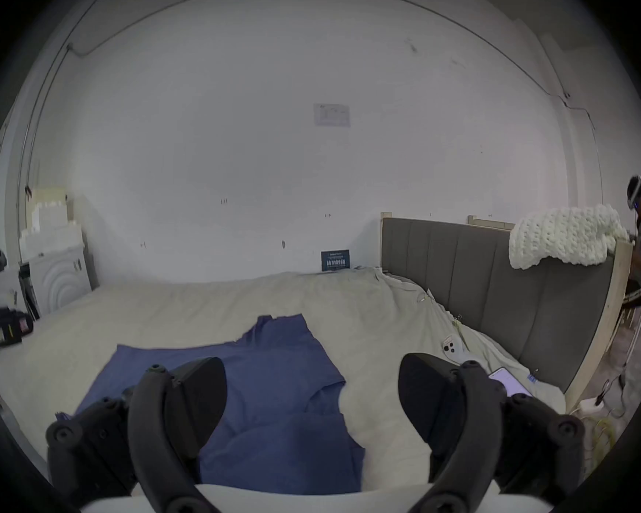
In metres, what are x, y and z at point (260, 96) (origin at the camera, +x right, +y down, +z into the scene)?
(-0.359, -0.985, 1.011)

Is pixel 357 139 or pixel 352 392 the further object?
pixel 357 139

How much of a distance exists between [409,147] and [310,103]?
70.9 centimetres

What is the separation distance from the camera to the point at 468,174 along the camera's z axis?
131.3 centimetres

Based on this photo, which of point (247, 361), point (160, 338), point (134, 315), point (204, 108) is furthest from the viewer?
point (204, 108)

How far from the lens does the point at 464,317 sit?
52.3cm

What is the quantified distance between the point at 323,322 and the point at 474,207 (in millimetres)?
1568

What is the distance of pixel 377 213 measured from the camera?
127.5cm

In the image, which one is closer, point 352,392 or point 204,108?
point 352,392

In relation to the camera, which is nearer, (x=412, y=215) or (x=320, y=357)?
(x=320, y=357)

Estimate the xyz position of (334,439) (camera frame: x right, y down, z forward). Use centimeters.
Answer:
(2.5, 29.8, 25.5)

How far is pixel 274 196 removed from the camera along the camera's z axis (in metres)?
1.16

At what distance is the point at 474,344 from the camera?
0.41 m

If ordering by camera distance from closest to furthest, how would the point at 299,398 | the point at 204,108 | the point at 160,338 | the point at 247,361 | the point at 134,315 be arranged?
the point at 299,398 → the point at 247,361 → the point at 160,338 → the point at 134,315 → the point at 204,108

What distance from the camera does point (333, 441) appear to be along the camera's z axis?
0.25 metres

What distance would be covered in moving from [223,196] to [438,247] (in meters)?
1.13

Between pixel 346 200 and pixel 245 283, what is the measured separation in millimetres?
760

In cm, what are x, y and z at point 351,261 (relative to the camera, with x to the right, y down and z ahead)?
(19.7, 3.3, 130.7)

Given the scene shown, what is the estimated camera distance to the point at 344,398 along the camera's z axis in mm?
354

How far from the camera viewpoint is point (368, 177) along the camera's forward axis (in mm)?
1221

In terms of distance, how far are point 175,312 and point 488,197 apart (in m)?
2.28

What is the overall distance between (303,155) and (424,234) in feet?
2.66

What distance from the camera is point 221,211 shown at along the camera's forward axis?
3.704ft
